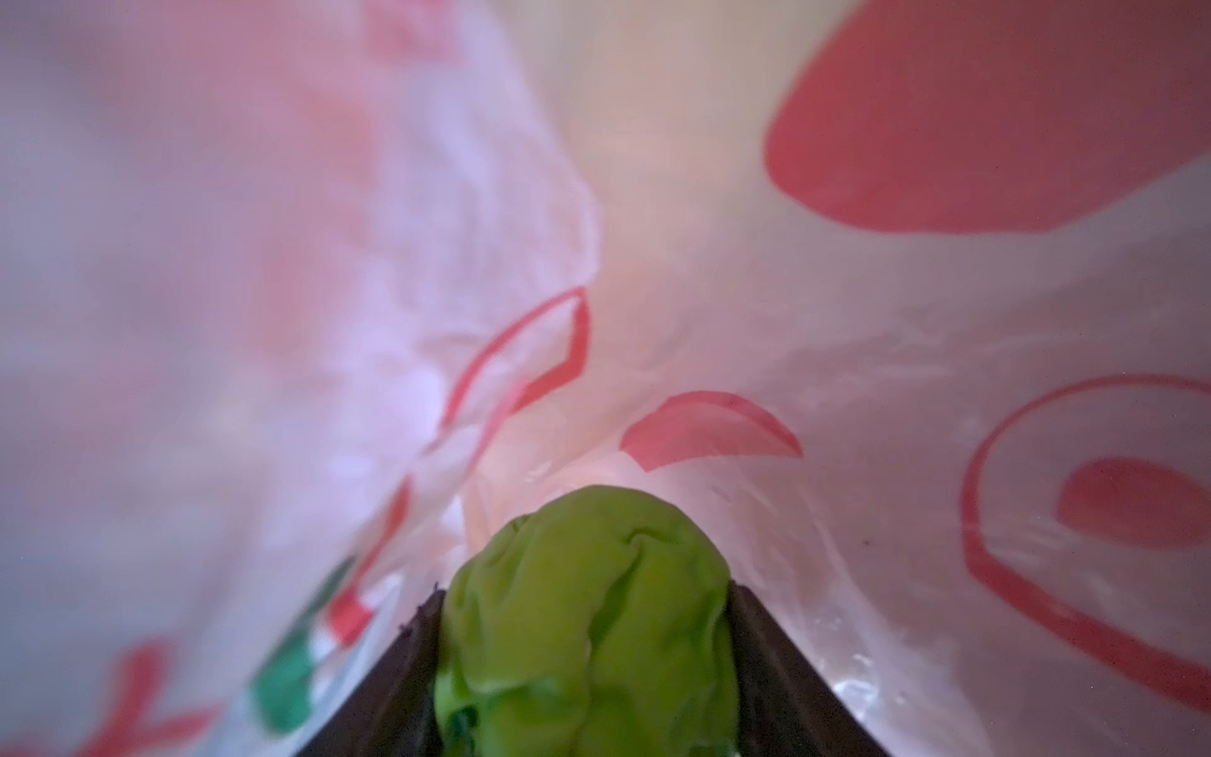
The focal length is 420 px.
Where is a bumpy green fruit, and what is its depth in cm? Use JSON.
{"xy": [586, 637], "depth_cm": 6.9}
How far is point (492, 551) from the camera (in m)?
0.08
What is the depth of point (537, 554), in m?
0.07
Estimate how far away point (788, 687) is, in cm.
6.7
